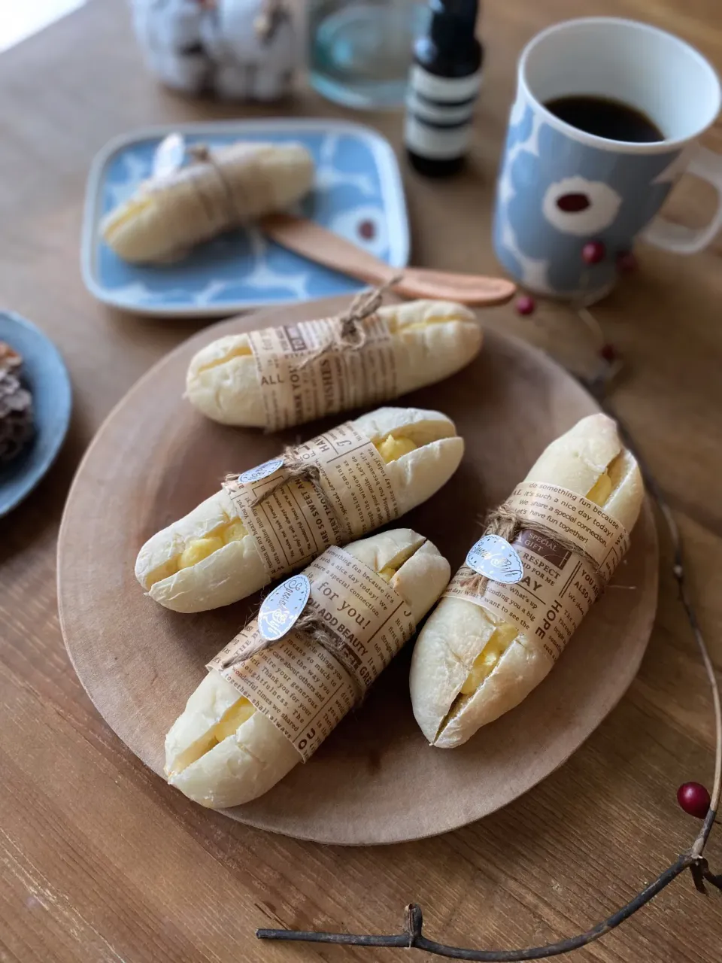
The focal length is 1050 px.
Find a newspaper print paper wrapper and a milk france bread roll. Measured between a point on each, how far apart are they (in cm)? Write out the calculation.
Newspaper print paper wrapper: at (309, 663), depth: about 33.3 cm
Milk france bread roll: at (493, 645), depth: about 33.9 cm
Difference across the image: about 5.9 cm
Depth difference = 33.9 - 33.3 = 0.6 cm
Total distance = sqrt(difference across the image^2 + depth difference^2) = sqrt(5.9^2 + 0.6^2) = 5.9 cm
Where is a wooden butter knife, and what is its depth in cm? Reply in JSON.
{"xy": [380, 270], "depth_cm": 45.3}
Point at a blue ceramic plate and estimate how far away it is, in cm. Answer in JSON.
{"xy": [247, 251], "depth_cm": 47.5}
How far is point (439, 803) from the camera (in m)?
0.34
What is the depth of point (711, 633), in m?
0.39
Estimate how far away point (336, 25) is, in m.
0.55
